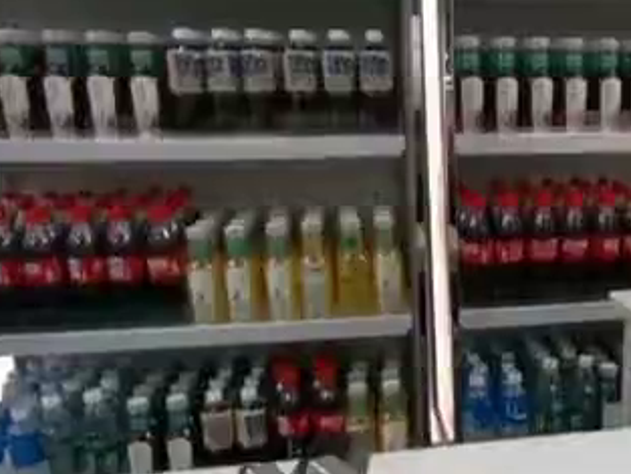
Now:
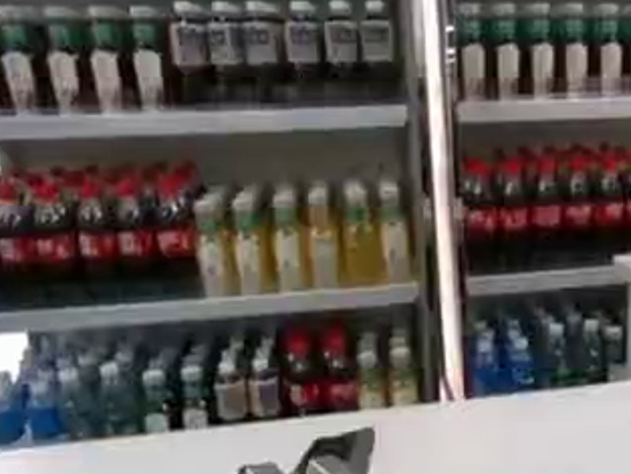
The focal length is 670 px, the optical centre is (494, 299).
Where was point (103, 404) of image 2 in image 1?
[86, 431]
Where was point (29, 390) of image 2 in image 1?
[10, 415]
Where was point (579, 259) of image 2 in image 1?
[575, 293]
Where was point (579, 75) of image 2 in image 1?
[578, 109]
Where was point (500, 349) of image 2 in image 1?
[494, 384]
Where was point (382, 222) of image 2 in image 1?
[375, 252]
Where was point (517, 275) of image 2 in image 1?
[512, 308]
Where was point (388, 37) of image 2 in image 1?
[386, 67]
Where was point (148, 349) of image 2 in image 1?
[133, 376]
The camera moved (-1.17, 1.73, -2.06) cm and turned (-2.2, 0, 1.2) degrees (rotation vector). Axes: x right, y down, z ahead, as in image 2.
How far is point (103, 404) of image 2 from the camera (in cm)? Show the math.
Same point in image 1: (86, 431)
Lens distortion: small
Corrected for the turn = (86, 431) rotated by (2.2, 0, -1.2) degrees = (91, 413)
Disparity in x = 91 - 103 = -12 px
Pixels from centre = 91 - 494 = -403 px
Depth = (focal length * move right - pixels from centre * move ahead) / disparity = (670 * (-1.17) - (-403) * (-2.06)) / (-12) = (-783.9 - 830.18) / (-12) = -1614.08 / (-12) = 134.5 cm
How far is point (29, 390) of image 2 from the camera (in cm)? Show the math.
Same point in image 1: (10, 415)
Lens distortion: too large to triangulate
Depth ~ 132.0 cm
